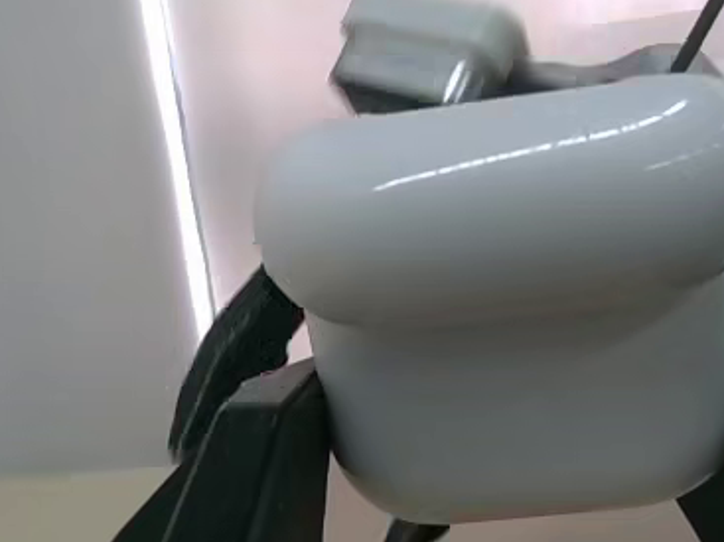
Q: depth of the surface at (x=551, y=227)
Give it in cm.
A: The depth is 7.1cm.
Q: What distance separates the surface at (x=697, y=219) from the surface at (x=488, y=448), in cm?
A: My estimate is 3.5cm.
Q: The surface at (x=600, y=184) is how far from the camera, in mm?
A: It's 70mm away.
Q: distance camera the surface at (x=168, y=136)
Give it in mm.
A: Close to 1137mm.
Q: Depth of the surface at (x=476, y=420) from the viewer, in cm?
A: It's 8.7cm away.
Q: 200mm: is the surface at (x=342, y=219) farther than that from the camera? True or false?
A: false
